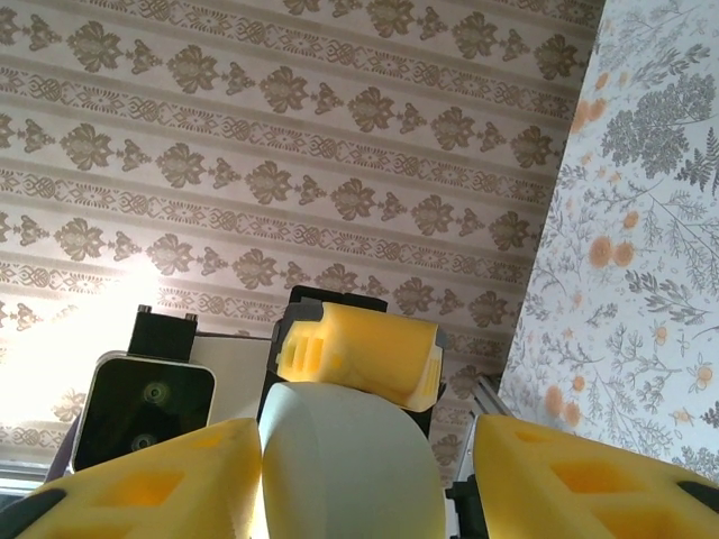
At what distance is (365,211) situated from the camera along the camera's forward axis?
0.717 meters

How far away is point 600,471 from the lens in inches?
2.77

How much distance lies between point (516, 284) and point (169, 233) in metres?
0.588

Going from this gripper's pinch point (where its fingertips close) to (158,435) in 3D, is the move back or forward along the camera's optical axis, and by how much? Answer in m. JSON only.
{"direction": "forward", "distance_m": 0.062}

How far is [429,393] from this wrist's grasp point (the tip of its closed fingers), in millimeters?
29

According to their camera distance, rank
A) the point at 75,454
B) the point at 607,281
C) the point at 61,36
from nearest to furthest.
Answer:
the point at 75,454
the point at 607,281
the point at 61,36

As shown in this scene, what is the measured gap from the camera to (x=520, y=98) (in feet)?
2.305

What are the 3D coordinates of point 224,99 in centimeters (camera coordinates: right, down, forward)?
(-20.9, -25.6, 65.8)

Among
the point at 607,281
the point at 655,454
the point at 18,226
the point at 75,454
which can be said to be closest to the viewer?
the point at 75,454

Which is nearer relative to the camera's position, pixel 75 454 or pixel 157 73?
pixel 75 454

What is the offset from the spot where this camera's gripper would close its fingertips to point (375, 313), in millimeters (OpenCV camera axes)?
(2, -23, 31)

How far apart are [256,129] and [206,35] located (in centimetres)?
14.9

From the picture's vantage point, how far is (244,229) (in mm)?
703

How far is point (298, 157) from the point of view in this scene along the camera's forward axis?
688 millimetres

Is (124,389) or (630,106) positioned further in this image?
(630,106)

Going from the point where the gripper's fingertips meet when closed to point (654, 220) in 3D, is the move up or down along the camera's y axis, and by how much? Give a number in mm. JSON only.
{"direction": "up", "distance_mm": 87}

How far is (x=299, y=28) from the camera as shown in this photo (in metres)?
0.647

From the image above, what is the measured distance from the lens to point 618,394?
46.6 centimetres

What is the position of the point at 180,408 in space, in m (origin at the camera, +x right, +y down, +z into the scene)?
(-0.066, 0.051, 0.159)

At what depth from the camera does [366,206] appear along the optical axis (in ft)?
2.347

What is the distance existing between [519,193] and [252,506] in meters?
0.731

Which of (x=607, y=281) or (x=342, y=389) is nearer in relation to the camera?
(x=342, y=389)

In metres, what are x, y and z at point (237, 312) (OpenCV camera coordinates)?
(-0.209, 0.073, 0.731)

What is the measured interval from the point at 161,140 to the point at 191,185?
7.8 centimetres

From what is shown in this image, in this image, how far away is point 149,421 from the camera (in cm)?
15.4

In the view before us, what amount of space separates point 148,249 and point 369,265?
13.94 inches

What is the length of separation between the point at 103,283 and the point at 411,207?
51.1cm
